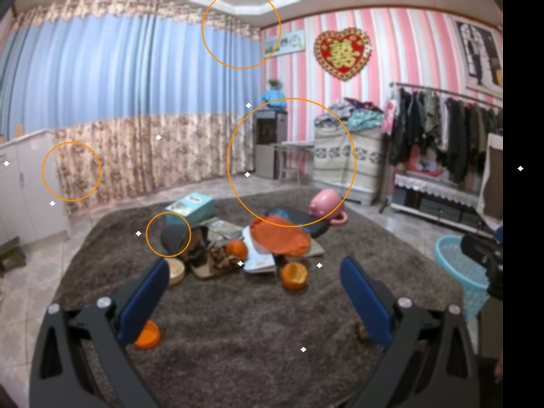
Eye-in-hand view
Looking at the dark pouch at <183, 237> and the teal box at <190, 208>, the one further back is the teal box.
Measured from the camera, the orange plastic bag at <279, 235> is 14.7 inches away.
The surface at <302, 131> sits 110.9 inches from the camera.
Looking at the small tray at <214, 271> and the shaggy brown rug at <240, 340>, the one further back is the small tray.
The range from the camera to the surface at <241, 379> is 6.3 inches.
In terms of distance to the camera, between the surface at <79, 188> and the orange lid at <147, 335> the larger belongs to the surface at <79, 188>.
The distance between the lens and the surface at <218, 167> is 116.6 inches.
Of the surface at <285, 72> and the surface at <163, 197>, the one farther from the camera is the surface at <285, 72>.
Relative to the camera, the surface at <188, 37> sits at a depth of 78.2 inches.
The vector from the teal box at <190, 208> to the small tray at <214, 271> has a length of 7.4 inches.
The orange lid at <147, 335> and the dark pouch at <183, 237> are 6.7 inches apart.
